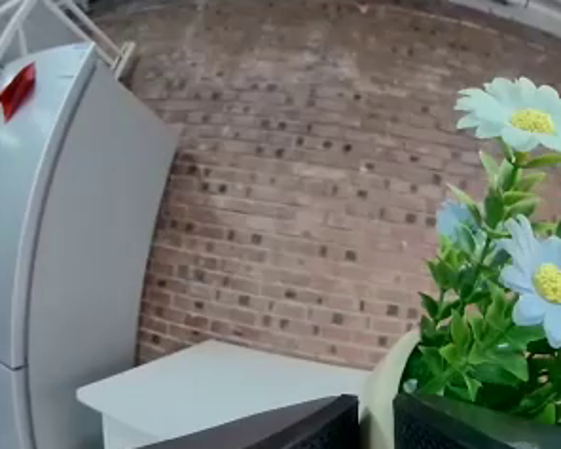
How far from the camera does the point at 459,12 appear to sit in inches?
42.75

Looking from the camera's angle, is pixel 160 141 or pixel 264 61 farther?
pixel 264 61

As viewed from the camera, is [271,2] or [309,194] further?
[271,2]

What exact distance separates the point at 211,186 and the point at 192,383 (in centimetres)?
75.1

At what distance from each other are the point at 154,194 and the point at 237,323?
0.581 meters

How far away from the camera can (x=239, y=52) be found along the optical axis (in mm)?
1295

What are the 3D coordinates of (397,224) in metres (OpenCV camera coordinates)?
(0.417, -0.005, 0.981)

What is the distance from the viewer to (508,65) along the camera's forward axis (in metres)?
0.975

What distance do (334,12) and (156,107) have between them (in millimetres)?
937

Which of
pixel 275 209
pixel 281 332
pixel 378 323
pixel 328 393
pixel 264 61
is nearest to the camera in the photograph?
pixel 328 393

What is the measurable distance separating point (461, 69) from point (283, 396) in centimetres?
142.0

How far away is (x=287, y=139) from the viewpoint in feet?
3.763

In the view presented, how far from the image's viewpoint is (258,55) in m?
1.265

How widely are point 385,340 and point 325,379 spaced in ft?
0.925

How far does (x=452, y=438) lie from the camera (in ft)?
0.170

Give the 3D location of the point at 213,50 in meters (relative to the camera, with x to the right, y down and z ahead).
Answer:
(-0.354, -0.831, 1.337)

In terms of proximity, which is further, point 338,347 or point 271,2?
point 271,2

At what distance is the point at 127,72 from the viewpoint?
1.455 metres

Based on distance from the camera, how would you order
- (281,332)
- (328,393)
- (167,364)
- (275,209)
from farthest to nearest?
(275,209), (281,332), (167,364), (328,393)

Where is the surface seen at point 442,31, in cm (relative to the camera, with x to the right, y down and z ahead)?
(68.9, -94.2, 108.4)

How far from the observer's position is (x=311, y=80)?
3.851 feet

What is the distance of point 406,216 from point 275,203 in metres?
0.492

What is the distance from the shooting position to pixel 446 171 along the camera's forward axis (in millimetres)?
968
